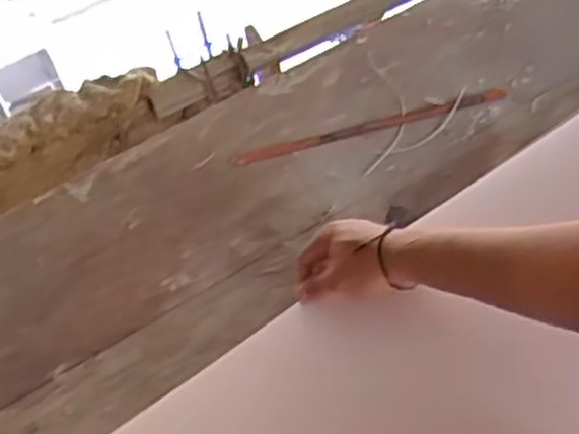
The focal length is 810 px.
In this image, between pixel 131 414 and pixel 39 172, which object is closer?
pixel 131 414

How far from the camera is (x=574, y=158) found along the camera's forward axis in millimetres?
796

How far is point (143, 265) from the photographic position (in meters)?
0.802

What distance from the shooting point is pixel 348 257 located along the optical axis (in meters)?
0.690

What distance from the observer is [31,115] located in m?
1.243

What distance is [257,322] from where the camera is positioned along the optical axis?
76.9 cm

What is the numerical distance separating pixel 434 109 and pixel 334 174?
0.135m

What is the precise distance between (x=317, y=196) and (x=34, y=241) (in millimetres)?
292

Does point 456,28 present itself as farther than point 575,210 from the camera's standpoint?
Yes

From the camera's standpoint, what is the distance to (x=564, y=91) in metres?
0.859

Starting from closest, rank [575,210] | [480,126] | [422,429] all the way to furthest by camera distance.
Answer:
1. [422,429]
2. [575,210]
3. [480,126]

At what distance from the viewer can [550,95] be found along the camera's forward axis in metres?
0.860

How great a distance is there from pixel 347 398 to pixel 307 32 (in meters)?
0.759

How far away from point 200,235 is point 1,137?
539mm

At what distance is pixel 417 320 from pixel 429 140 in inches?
8.94

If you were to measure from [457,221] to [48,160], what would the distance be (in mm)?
711

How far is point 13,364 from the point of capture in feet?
2.519

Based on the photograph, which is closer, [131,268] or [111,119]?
[131,268]

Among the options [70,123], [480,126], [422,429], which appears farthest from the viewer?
[70,123]

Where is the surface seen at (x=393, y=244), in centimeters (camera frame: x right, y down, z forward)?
(8.6, 2.3, 66.8)

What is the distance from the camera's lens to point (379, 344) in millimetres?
707

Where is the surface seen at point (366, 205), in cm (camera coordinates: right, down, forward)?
(7.8, -1.2, 81.9)

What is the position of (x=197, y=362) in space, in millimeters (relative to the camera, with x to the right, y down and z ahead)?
(-84, 132, 741)
